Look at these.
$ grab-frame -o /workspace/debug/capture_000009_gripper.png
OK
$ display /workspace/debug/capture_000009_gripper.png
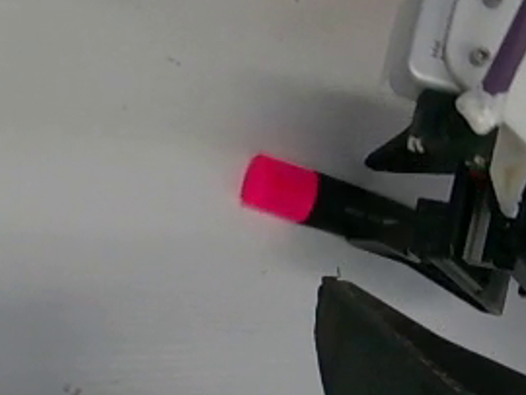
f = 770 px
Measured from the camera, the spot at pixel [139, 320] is 353 mm away.
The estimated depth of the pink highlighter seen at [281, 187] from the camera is 375 mm.
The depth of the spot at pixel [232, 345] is 377 mm.
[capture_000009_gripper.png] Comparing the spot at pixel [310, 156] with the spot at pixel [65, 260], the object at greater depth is the spot at pixel [310, 156].
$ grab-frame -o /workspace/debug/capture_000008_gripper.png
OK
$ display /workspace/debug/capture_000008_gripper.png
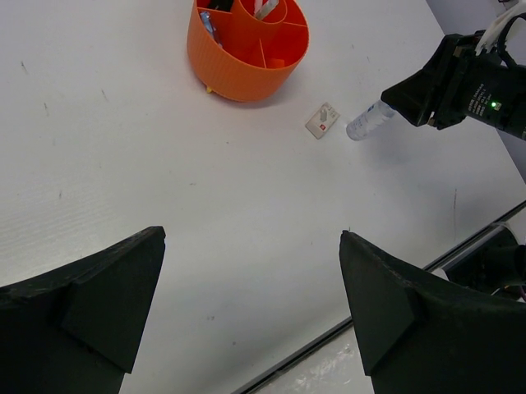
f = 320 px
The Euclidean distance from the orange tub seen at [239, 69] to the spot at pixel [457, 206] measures 460 mm.
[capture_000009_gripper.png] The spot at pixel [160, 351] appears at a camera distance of 358 mm.
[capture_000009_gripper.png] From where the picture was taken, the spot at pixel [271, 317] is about 389 mm away.
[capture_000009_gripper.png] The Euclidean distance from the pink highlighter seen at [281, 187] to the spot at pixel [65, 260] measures 109 mm.
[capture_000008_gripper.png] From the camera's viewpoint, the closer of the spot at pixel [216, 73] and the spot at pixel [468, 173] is the spot at pixel [216, 73].
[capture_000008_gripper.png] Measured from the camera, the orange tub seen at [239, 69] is 374 mm away.
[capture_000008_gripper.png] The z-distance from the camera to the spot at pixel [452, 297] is 72 mm.
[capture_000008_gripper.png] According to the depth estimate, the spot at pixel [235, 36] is 386 mm from the camera.
